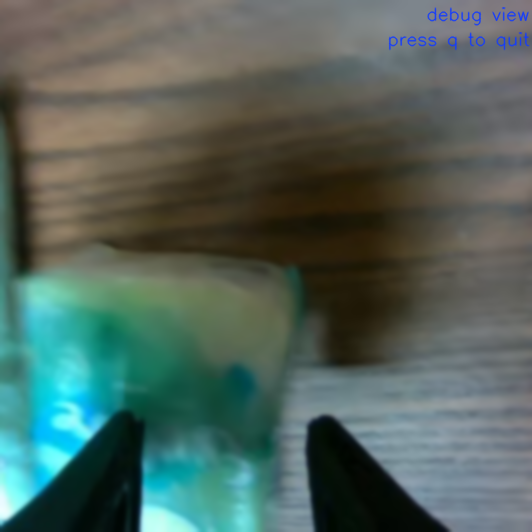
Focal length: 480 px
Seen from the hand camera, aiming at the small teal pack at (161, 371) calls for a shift up.
